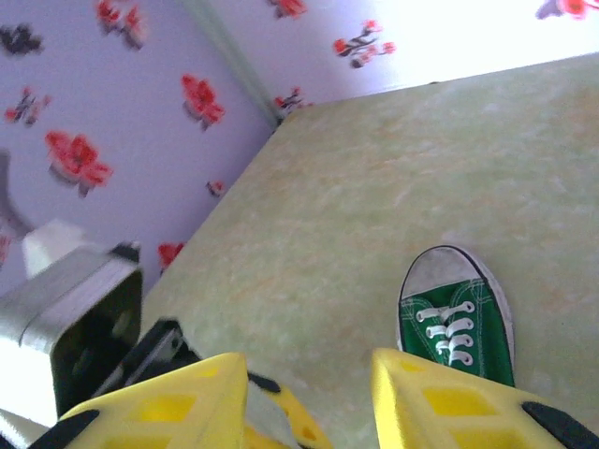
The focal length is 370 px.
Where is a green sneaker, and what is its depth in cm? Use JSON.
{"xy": [454, 317], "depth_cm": 28.6}
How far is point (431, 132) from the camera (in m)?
0.524
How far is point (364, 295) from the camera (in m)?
0.402
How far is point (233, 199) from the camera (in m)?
0.713
